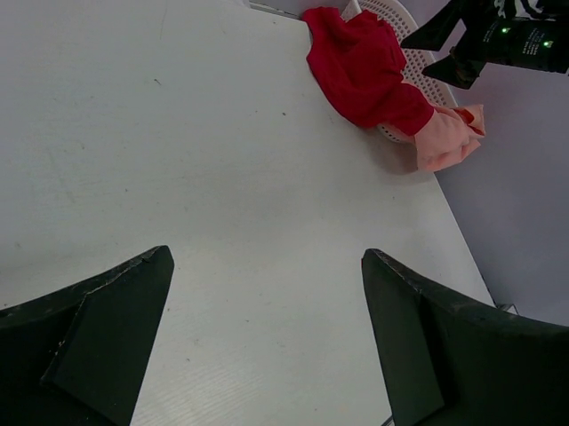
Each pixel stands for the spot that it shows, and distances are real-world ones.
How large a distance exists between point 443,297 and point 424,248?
628 millimetres

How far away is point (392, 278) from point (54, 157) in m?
0.367

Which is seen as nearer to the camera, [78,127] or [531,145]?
[78,127]

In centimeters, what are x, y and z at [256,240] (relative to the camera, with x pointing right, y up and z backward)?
(-2.8, -3.1, -45.7)

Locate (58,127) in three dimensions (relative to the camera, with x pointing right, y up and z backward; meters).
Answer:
(-0.232, 0.094, -0.364)

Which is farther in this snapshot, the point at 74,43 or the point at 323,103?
the point at 323,103

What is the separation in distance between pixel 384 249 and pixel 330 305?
0.170m

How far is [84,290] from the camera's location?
3.74 inches

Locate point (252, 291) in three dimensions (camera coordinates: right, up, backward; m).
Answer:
(-0.031, -0.092, -0.429)

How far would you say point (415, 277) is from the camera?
10.7cm

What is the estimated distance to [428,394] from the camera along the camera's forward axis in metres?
0.084

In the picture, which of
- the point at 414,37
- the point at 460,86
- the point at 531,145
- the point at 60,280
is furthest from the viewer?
the point at 531,145

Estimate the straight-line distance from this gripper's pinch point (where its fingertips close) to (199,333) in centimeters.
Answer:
26.3

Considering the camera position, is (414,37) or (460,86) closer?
(414,37)

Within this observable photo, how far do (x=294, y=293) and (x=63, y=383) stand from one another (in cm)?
39.7

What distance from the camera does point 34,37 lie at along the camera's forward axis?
1.253ft

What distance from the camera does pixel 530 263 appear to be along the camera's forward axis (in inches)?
29.01

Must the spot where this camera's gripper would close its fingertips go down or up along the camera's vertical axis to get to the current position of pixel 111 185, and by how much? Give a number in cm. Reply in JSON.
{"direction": "up", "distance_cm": 5.1}

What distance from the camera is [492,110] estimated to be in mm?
736

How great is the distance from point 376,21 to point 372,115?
0.179m

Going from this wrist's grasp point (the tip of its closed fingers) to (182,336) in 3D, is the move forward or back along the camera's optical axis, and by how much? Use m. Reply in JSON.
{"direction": "forward", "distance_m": 0.214}

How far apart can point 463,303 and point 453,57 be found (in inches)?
20.78

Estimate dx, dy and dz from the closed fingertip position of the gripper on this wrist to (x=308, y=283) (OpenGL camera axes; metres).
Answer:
(0.048, -0.076, -0.332)

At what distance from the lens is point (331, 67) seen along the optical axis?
660 mm

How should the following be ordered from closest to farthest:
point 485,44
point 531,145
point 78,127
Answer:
1. point 78,127
2. point 485,44
3. point 531,145

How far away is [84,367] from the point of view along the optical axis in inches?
3.37

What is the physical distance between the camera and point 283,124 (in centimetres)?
56.3
